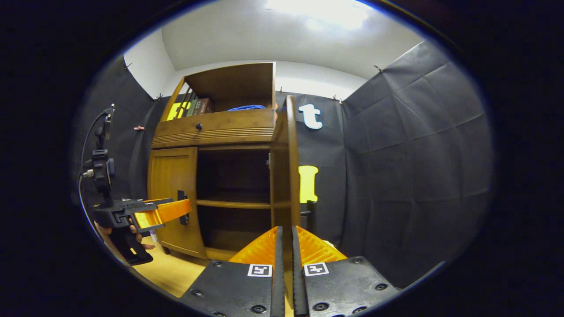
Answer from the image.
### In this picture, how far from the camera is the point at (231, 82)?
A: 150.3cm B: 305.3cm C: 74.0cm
C

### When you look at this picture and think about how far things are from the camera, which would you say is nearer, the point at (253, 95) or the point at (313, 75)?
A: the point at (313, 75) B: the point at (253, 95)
B

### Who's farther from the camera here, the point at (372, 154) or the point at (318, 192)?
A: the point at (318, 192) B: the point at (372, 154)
A

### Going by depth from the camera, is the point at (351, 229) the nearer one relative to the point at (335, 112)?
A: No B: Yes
B

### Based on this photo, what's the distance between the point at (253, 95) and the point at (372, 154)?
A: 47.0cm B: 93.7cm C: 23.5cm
B

